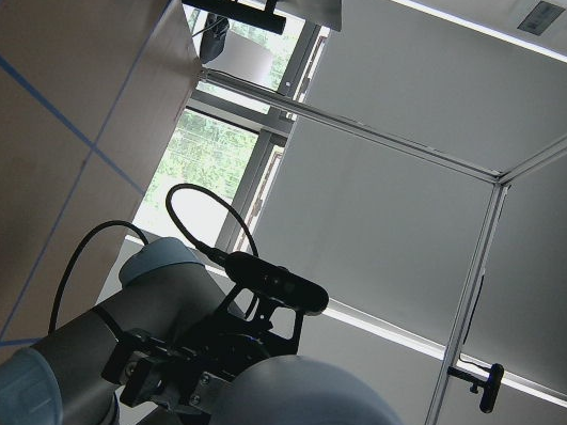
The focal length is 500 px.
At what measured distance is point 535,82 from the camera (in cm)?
268.2

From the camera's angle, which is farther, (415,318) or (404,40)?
(404,40)

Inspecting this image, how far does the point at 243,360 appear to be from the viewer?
0.360m

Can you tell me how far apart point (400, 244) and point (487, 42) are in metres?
1.228

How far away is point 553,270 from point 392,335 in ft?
2.919

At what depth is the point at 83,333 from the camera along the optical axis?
456mm

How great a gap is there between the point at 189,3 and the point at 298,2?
0.833ft

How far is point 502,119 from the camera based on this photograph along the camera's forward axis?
104.81 inches

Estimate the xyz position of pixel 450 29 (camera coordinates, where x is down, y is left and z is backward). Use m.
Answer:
(-1.014, -0.922, -2.718)

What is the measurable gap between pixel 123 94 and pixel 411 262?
6.211 feet

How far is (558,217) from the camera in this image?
254.2cm

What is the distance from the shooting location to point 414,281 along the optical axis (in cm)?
253.4

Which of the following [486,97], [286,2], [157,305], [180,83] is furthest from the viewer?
[486,97]

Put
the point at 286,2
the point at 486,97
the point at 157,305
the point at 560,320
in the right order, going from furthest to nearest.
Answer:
the point at 486,97 → the point at 560,320 → the point at 286,2 → the point at 157,305

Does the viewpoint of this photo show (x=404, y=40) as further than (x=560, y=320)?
Yes

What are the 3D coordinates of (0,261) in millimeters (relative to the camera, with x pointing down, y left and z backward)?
(79, 463, -814)

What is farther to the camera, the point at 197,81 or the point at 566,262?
the point at 566,262

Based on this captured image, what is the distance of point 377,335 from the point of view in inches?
96.89

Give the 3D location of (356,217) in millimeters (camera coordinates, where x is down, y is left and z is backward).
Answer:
(25, -378, -2577)

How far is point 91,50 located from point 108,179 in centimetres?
33.4

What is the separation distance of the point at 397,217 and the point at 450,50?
3.215ft

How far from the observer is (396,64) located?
270.3cm

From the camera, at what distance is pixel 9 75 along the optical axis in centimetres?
66.4
